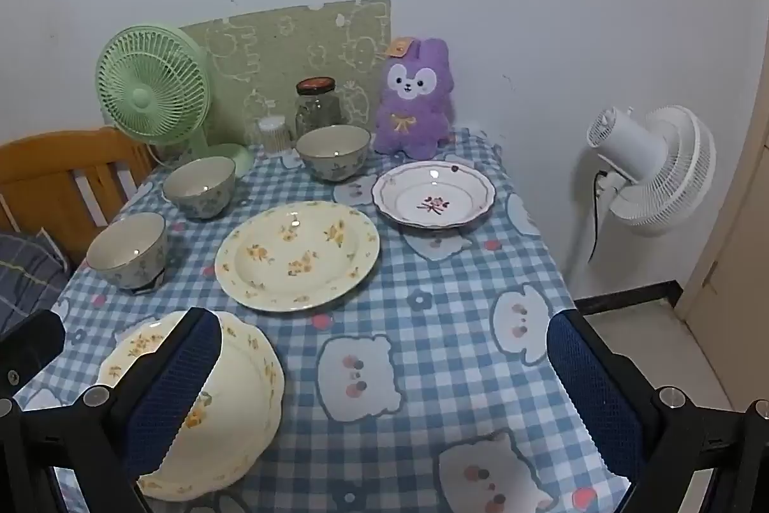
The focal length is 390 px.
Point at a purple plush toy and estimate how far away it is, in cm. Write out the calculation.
Location: (412, 117)
Edge pixels: (382, 95), (449, 101)
Size in pixels = √((449 - 382)² + (101 - 95)²) = 67 px
Physical size ≈ 12.1 cm
Distance = focal length × physical size / size in pixels = 390 × 12.1 / 67 = 70.4 cm
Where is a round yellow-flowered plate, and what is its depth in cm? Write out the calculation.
Location: (292, 258)
Edge pixels: (216, 276), (378, 236)
Size in pixels = √((378 - 216)² + (276 - 236)²) = 167 px
Physical size ≈ 20.3 cm
Distance = focal length × physical size / size in pixels = 390 × 20.3 / 167 = 47.4 cm
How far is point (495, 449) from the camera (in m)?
0.275
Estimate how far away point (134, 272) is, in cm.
40.5
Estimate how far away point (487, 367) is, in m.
0.348
